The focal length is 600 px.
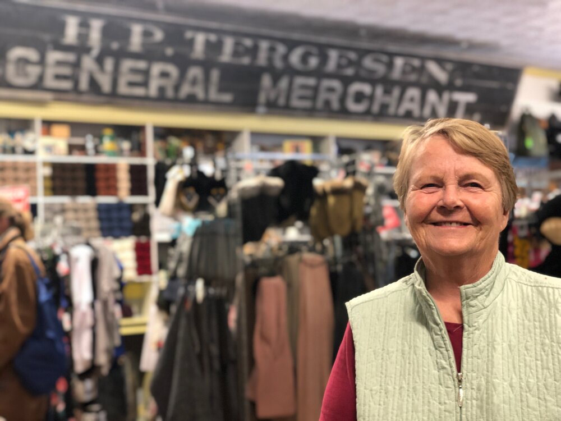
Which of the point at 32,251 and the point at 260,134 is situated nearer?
the point at 32,251

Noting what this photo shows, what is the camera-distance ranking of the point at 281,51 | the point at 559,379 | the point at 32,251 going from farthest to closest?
1. the point at 281,51
2. the point at 32,251
3. the point at 559,379

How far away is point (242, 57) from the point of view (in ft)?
19.1

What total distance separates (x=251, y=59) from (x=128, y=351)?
3144 millimetres

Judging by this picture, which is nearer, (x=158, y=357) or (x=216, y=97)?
(x=158, y=357)

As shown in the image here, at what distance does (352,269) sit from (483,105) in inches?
170

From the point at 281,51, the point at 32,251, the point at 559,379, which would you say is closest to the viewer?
the point at 559,379

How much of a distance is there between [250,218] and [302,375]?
3.37 feet

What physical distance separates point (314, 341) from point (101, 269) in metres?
1.84

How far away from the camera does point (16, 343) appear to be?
3291mm

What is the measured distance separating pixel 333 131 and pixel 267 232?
2.63 metres

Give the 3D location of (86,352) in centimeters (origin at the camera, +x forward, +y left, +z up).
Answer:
(438, 143, -105)

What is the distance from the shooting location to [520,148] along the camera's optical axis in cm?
704

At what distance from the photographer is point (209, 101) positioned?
604 centimetres

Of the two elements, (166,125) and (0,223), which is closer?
(0,223)

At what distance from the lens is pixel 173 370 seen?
11.8 ft

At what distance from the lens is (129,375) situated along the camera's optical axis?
230 inches

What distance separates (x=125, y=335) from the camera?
234 inches

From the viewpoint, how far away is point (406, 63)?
6578mm

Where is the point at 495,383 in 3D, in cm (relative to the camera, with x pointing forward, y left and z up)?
(108, -39, -31)

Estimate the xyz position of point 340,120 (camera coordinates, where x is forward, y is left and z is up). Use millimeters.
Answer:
(6855, -694, 1030)

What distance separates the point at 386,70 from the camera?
21.4ft

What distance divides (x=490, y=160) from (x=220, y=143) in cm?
549
